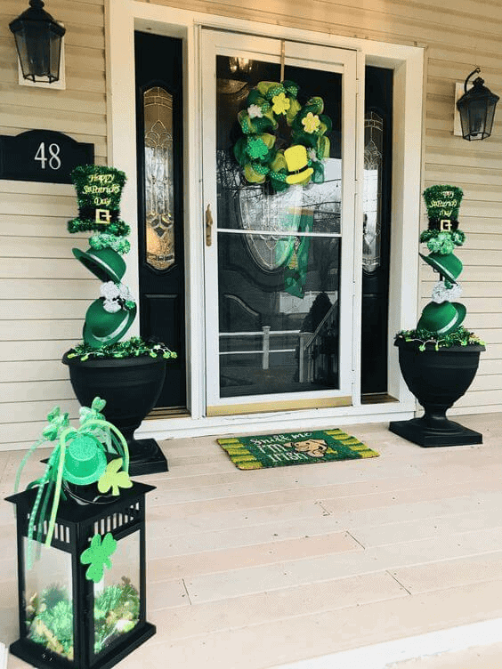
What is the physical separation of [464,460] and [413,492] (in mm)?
608

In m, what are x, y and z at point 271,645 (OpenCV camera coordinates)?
(0.05, 0.80, 1.44)

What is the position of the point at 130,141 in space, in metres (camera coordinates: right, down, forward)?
(-0.68, -1.09, 3.15)

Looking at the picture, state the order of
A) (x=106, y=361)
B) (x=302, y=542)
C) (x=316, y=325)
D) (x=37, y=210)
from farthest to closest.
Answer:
1. (x=316, y=325)
2. (x=37, y=210)
3. (x=106, y=361)
4. (x=302, y=542)

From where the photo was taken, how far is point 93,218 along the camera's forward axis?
264cm

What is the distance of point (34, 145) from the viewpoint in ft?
9.80

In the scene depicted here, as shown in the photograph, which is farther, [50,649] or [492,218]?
[492,218]

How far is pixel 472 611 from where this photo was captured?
160 cm

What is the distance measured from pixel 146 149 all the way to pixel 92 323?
1.29 meters

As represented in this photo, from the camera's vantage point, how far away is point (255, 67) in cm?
339

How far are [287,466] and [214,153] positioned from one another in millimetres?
1845

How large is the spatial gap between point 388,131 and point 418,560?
295cm

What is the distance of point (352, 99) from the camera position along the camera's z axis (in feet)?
11.7

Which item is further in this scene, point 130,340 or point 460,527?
point 130,340

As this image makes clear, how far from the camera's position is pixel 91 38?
10.1ft

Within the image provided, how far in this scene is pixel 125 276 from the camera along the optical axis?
10.6 ft

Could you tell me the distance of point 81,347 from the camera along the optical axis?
273 centimetres

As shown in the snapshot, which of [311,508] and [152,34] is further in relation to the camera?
[152,34]

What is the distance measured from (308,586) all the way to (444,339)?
1.85 m

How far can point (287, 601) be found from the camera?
164 cm

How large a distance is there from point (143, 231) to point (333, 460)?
68.7 inches

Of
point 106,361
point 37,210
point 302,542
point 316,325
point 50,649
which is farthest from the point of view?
point 316,325

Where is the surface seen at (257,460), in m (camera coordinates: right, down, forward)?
(0.03, 0.65, 2.92)
